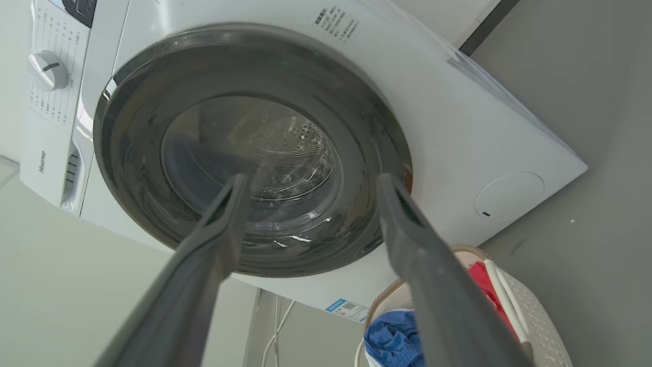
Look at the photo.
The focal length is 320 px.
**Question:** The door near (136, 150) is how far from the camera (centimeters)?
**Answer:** 46.8 centimeters.

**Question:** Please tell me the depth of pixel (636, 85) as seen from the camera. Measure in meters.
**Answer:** 0.541 meters.

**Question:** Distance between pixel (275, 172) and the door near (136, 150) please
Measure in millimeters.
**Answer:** 231 millimeters.

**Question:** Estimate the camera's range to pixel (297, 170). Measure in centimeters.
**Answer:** 58.2 centimeters.

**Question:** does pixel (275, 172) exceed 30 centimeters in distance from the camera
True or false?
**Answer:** True.

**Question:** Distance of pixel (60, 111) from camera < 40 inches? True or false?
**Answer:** True.

